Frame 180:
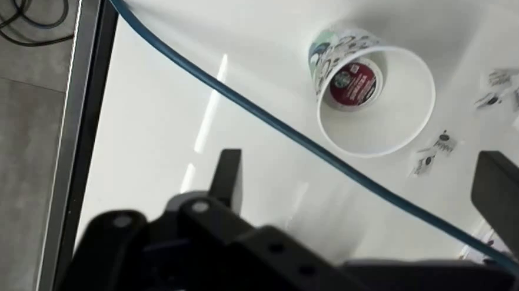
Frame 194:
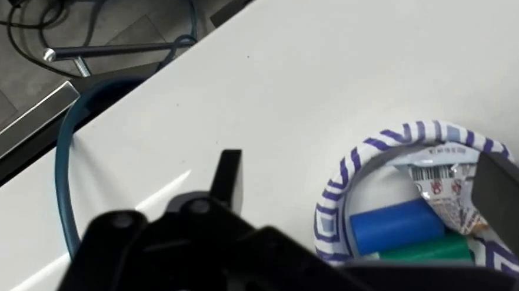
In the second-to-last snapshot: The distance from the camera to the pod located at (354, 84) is 0.360 metres.
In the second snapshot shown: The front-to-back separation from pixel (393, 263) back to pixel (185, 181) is 0.233 metres.
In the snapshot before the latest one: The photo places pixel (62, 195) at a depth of 0.512 metres.
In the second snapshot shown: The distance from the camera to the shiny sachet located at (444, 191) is 0.282 metres.
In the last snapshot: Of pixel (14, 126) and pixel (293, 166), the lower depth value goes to pixel (293, 166).
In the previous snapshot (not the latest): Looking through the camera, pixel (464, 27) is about 0.399 metres away.
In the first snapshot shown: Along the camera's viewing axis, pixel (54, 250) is 0.551 metres out.
